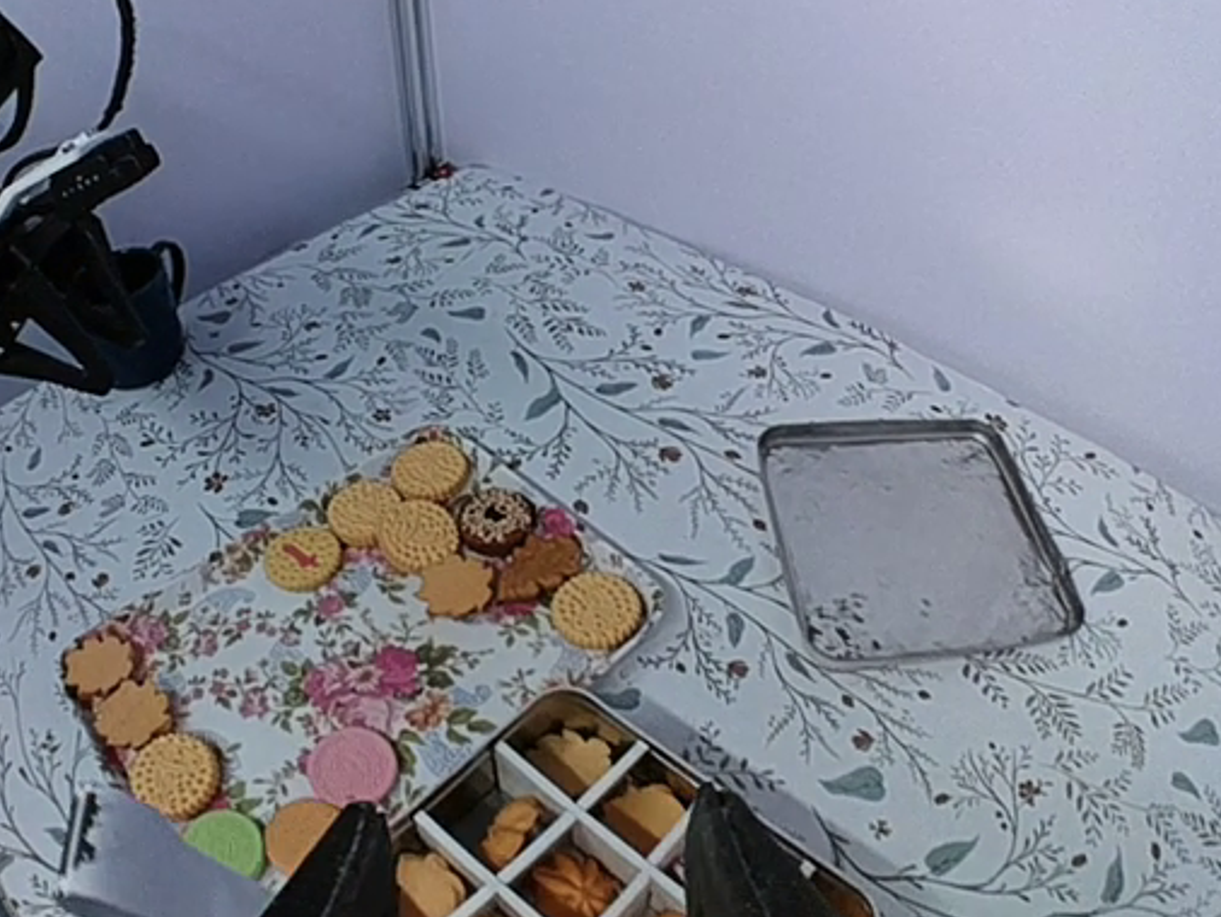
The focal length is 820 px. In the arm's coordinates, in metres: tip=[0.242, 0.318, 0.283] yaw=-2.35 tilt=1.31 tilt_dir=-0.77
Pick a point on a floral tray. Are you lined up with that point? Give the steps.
Floral tray: pixel (266, 669)
Spot straight below the gripper: below the picture
Error right in the picture ≈ -0.157 m
Error up in the picture ≈ 0.191 m
Picture right, in the arm's axes = (cos(yaw), sin(yaw)) = (cos(-2.35), sin(-2.35)) = (-0.703, -0.711)
Picture up, in the arm's axes = (-sin(yaw), cos(yaw)) = (0.711, -0.703)
Move = error right * picture right + error up * picture up = -0.157 * (-0.703, -0.711) + 0.191 * (0.711, -0.703) = (0.246, -0.023) m
Goal = tip + move = (0.242, 0.318) + (0.246, -0.023) = (0.488, 0.295) m
Length of the move = sqrt(0.246^2 + (-0.023)^2) = 0.247 m
Lined up (within 0.02 m)? 0.247 >= 0.02, so no
